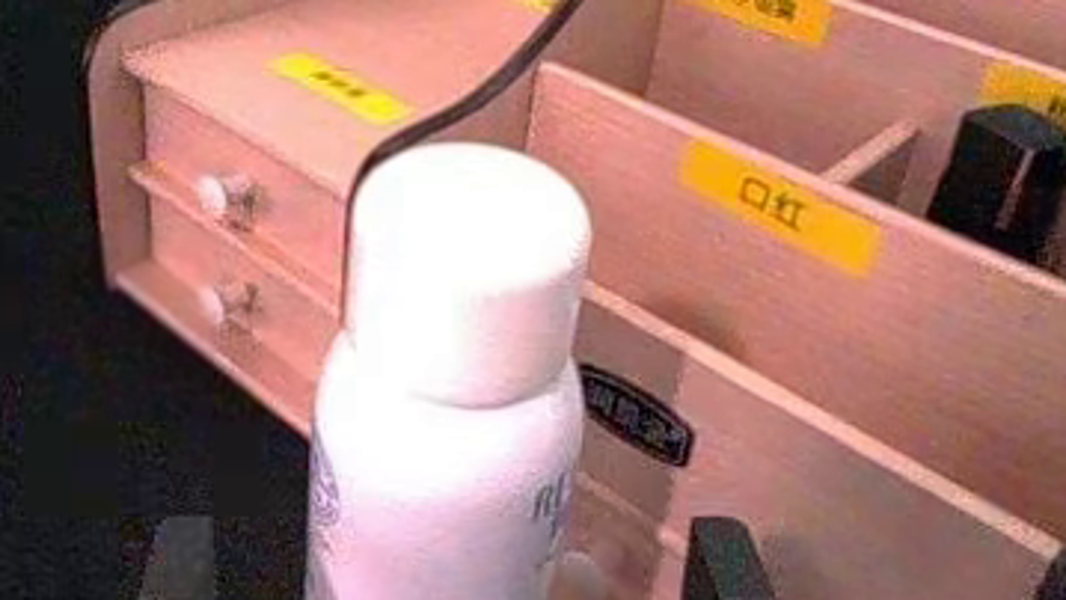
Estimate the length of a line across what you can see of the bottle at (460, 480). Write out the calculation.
Real size ≈ 4.0 cm
Edge pixels: (314, 472), (569, 486)
Size in the image = sqrt((569 - 314)^2 + (486 - 472)^2) = 255 px
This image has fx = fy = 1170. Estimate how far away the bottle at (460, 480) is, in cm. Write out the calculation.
Distance from the camera = focal length * real size / size in the image = 1170 * 4.0 / 255 = 18.4 cm
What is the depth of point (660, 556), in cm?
26.2
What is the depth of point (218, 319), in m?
0.34
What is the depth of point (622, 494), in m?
0.26
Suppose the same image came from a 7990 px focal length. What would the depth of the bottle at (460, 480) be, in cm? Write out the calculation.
Distance from the camera = focal length * real size / size in the image = 7990 * 4.0 / 255 = 125.3 cm
